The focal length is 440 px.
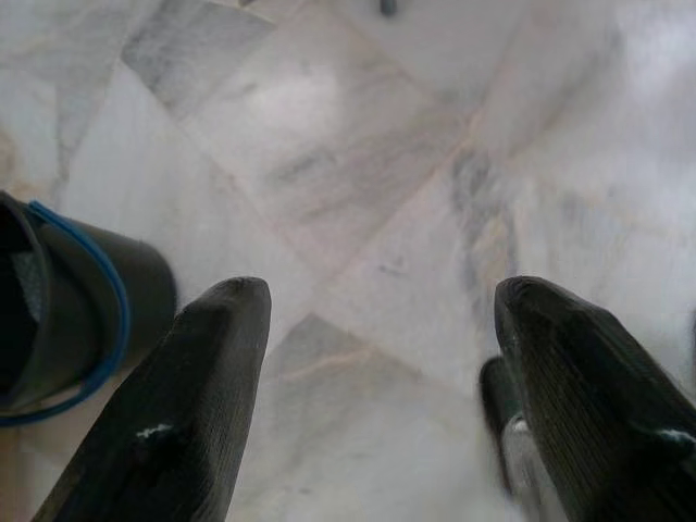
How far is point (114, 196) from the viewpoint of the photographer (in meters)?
0.813

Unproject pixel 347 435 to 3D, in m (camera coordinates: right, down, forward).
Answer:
(-0.005, 0.271, 0.669)

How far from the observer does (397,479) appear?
64.9cm

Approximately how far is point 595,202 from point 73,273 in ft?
2.248

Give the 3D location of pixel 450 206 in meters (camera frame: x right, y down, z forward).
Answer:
(0.149, -0.077, 0.654)

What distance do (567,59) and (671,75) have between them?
0.140m

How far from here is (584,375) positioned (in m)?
0.064

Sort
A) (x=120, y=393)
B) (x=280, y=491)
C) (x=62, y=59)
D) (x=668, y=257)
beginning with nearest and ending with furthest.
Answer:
(x=120, y=393) → (x=668, y=257) → (x=280, y=491) → (x=62, y=59)

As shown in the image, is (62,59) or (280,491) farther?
(62,59)

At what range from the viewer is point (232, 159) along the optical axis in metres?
0.752

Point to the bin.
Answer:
[66,295]

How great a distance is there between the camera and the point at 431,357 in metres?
0.645

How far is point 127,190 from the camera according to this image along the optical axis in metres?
0.805

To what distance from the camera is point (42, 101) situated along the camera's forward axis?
0.872 metres

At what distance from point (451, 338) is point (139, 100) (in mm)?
697

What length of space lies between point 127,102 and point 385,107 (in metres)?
0.490

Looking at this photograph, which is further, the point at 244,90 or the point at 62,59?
the point at 62,59

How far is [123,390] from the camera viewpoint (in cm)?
6.0
